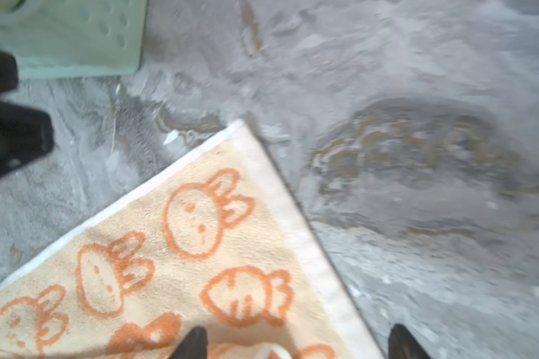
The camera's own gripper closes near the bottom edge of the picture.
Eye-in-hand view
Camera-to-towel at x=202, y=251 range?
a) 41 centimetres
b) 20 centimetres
b) 20 centimetres
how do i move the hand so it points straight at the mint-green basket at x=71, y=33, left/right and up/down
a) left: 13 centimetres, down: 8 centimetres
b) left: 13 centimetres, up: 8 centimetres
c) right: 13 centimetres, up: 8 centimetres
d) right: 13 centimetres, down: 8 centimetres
b) left: 13 centimetres, up: 8 centimetres
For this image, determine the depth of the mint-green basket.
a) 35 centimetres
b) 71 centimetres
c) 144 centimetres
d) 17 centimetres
d) 17 centimetres
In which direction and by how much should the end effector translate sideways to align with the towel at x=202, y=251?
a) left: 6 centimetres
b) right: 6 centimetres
a) left: 6 centimetres
